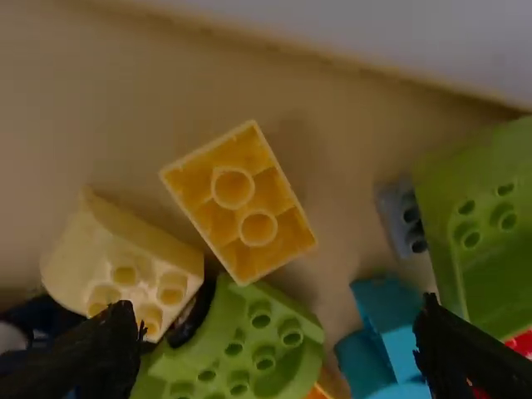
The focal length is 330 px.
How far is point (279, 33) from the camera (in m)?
0.107
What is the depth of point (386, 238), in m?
0.148
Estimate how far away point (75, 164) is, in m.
0.111
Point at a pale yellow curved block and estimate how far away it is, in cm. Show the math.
Location: (124, 265)
Edge pixels: (59, 238), (182, 307)
Apparent size = √((182 − 59)² + (307 − 238)²) = 141 px
Physical size ≈ 4.9 cm
Distance from the camera = focal length × physical size / apparent size = 330 × 4.9 / 141 = 11.5 cm
